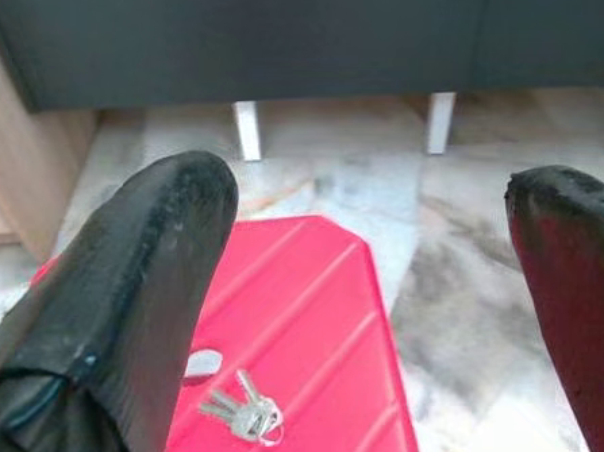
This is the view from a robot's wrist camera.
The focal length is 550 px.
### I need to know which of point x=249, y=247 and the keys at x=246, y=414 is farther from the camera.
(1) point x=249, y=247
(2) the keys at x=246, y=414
1

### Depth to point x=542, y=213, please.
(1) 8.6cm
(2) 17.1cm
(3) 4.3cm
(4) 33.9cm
1

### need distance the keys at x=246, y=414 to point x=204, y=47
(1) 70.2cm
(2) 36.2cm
1

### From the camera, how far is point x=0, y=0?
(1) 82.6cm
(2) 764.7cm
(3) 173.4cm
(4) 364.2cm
1

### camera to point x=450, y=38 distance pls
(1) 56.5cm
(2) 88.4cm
2

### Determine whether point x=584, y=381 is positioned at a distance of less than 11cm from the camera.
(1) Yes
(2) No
1

